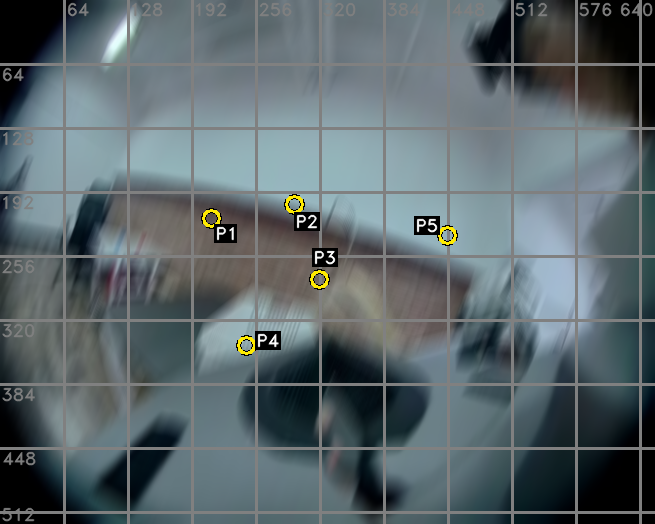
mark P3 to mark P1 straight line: 101.7 centimeters
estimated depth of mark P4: 52.1 centimeters
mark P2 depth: 91.4 centimeters
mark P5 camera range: 88.0 centimeters
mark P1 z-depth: 106.3 centimeters
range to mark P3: 101.5 centimeters
